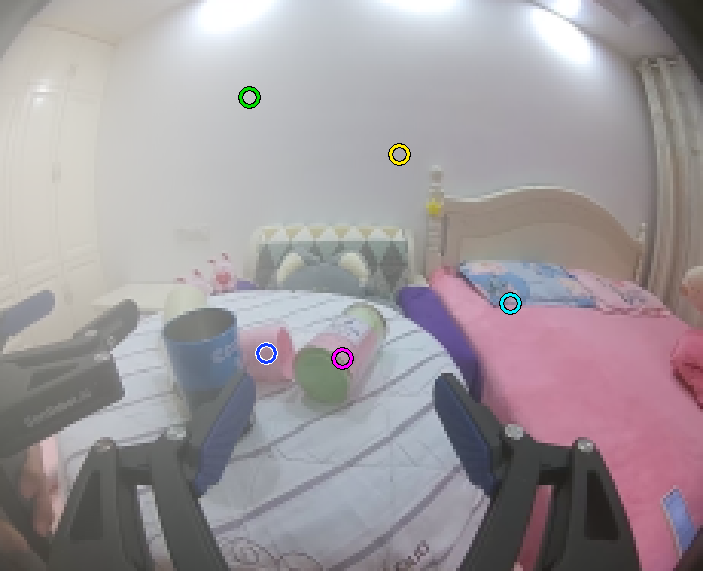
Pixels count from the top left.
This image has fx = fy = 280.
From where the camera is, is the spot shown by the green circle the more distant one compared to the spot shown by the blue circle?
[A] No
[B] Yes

[B] Yes

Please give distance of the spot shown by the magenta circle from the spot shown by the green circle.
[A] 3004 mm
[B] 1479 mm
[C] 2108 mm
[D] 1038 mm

[B] 1479 mm

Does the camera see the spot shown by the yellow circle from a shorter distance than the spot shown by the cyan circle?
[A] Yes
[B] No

[B] No

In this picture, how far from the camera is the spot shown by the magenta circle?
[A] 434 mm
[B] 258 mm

[B] 258 mm

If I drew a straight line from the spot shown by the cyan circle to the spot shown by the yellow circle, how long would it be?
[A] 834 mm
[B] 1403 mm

[A] 834 mm

